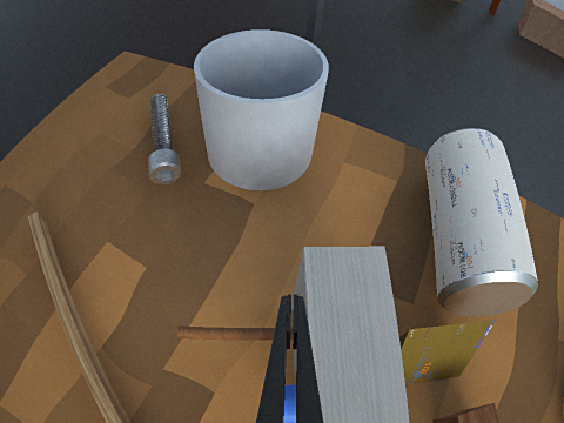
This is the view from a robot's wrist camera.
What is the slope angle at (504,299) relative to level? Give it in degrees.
around 90 degrees
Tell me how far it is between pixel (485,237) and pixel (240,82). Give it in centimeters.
around 21.5 cm
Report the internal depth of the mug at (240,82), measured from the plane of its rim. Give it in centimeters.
around 8.2 cm
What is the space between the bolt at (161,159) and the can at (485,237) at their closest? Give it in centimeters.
around 18.3 cm
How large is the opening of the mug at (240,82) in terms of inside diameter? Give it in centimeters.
around 8.2 cm
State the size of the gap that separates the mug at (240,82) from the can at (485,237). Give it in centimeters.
around 8.7 cm
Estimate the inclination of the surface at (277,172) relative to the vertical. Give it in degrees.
around 1 degree
